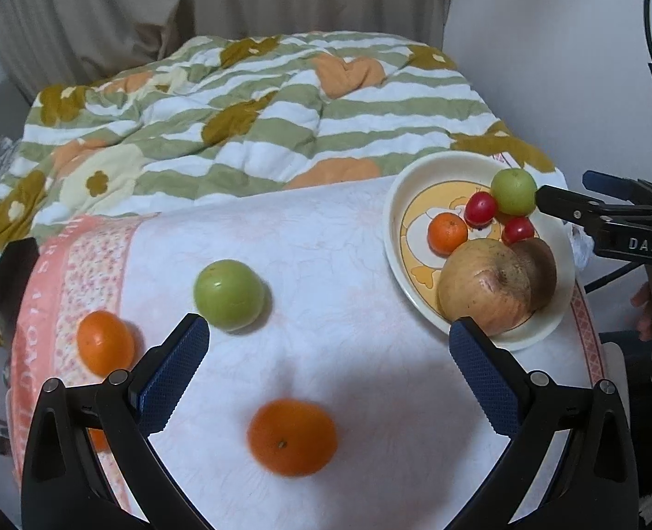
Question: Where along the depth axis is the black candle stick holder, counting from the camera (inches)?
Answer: no black candle stick holder in view

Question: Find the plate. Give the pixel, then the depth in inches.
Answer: [396, 212], 9.4 inches

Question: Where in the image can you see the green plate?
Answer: not in frame

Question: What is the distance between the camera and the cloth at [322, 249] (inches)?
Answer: 9.8 inches

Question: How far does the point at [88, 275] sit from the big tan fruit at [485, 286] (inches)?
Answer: 14.7 inches

